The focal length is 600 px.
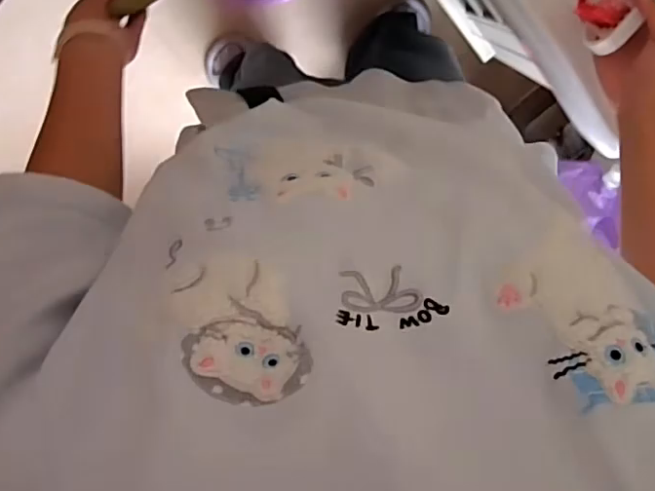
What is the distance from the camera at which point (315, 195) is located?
29.6 cm

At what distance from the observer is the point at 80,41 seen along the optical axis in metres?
0.441

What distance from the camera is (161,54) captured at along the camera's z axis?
1.291m

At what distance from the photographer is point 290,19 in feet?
3.834

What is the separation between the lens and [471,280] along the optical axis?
0.244 metres
